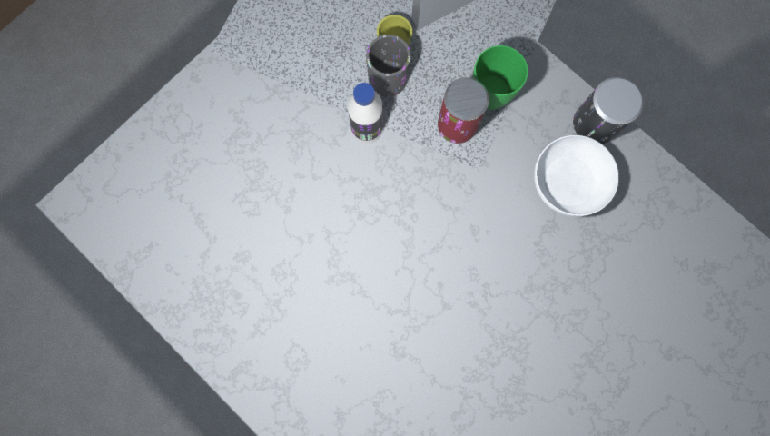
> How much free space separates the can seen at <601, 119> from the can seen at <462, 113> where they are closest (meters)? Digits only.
0.16
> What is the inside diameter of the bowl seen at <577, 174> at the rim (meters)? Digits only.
0.13
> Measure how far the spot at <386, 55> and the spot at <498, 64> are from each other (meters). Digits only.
0.18
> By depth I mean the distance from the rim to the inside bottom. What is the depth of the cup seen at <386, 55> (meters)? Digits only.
0.08
